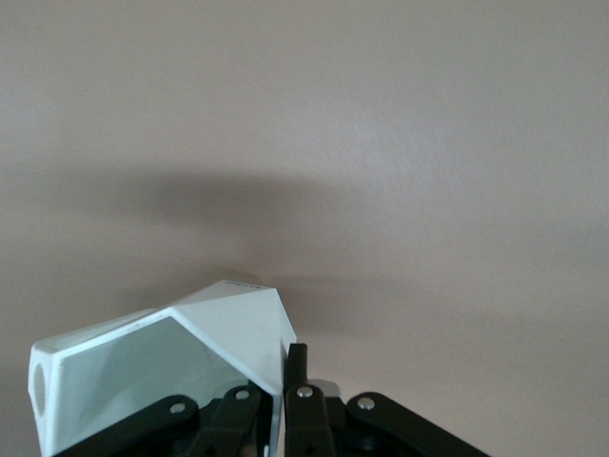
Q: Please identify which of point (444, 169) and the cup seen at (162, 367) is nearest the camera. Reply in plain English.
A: Looks like the cup seen at (162, 367).
